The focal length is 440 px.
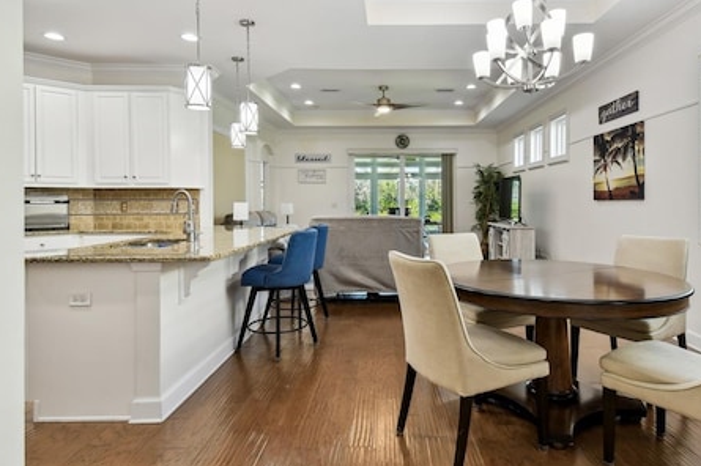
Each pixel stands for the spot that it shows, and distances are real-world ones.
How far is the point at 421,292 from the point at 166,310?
1.48 metres

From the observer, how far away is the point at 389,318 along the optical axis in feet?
14.4

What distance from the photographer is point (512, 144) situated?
7.57m

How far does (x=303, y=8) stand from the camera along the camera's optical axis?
3.28 meters

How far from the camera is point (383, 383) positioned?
9.44ft

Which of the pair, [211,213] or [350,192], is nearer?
[211,213]

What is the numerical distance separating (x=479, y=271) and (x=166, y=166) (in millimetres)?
3636

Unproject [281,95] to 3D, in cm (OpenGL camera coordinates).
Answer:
(-112, 229, -720)

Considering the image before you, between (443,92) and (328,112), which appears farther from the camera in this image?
(328,112)

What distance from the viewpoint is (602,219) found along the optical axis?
4425mm

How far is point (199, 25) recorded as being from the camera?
3.56 m

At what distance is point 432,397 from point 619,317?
129cm

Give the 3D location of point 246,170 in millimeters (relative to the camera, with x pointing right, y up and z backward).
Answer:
(-1655, 1025, -7172)

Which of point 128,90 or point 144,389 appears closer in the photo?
point 144,389

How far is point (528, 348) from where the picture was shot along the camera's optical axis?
1.95 meters

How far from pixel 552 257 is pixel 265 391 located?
442 centimetres

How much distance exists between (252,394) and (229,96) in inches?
176

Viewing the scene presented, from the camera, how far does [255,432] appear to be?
2.33 m

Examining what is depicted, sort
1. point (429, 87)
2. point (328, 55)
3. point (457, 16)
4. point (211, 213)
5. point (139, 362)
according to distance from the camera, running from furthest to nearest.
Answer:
point (429, 87) → point (211, 213) → point (328, 55) → point (457, 16) → point (139, 362)

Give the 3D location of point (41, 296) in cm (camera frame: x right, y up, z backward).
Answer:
(-164, -33, -249)

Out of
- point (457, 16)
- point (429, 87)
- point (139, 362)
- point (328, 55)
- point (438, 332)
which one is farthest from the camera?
point (429, 87)

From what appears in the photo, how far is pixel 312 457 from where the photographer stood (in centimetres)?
209

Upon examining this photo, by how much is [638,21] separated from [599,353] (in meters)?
2.69
